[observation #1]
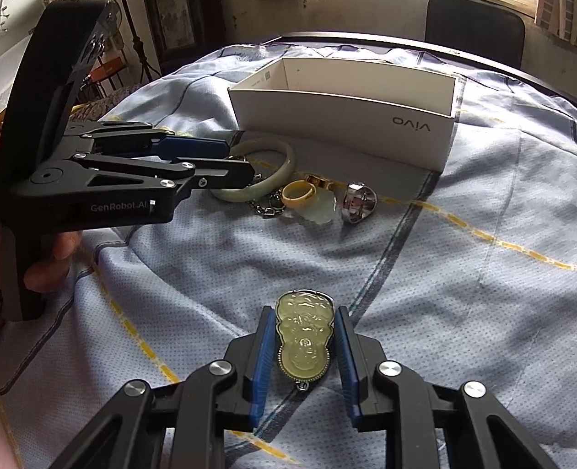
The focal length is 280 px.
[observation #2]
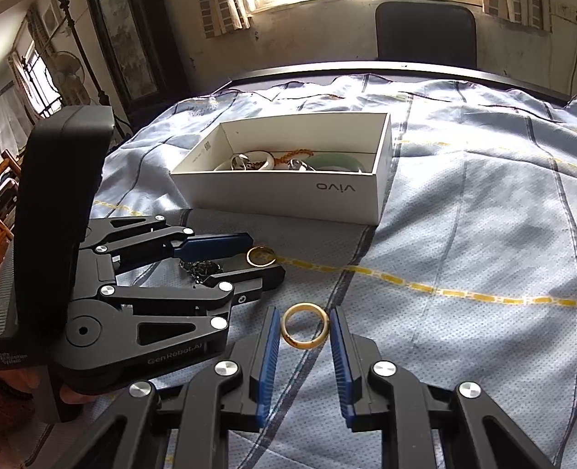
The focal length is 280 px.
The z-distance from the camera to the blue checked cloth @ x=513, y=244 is 14.9 cm.
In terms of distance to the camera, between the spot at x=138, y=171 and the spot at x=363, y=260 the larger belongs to the spot at x=138, y=171.
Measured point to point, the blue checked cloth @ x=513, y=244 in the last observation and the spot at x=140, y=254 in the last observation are 24.8 cm apart.
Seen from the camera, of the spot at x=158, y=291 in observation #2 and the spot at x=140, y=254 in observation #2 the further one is the spot at x=140, y=254 in observation #2.
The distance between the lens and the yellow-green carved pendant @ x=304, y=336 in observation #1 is 11.8 cm.
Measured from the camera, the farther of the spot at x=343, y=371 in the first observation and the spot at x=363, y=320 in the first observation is the spot at x=363, y=320 in the first observation.
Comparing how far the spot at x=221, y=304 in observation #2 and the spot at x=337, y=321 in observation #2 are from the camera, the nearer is the spot at x=337, y=321 in observation #2.
